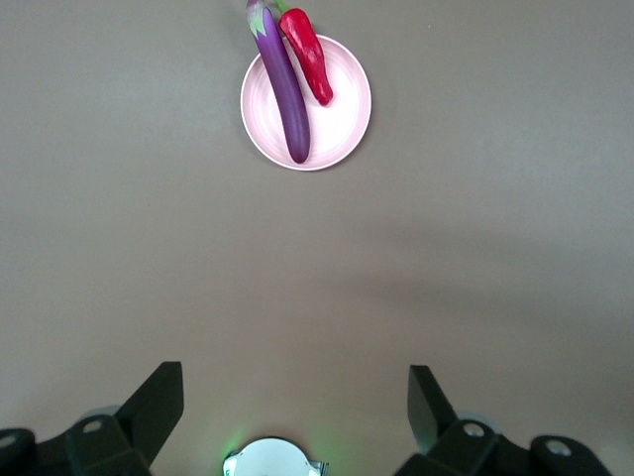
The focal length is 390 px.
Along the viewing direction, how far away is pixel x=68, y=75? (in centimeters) About 59.6cm
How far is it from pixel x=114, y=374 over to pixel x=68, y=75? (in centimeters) About 51.7cm
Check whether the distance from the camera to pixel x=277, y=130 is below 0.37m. No
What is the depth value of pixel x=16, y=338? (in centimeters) About 69.2cm
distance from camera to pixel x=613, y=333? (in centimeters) About 68.1cm
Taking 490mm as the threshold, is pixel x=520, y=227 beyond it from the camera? Yes
